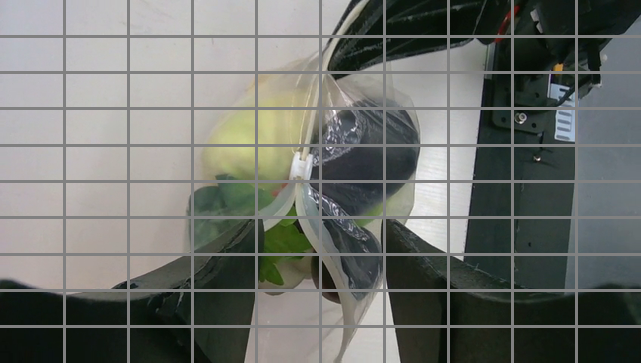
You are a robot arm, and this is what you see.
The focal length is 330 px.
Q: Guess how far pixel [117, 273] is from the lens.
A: 14.2 inches.
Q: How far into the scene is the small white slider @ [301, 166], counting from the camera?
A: 5.9 inches.
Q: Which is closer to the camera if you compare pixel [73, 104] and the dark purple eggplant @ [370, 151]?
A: The dark purple eggplant @ [370, 151].
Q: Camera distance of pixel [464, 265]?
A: 3.6 inches.
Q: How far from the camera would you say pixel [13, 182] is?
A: 14.4 inches.
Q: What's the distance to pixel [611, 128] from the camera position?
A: 16.5 inches.
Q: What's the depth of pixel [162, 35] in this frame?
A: 15.6 inches.
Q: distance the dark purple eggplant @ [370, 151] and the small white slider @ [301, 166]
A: 1.9 inches.
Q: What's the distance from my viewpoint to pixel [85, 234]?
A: 14.3 inches.
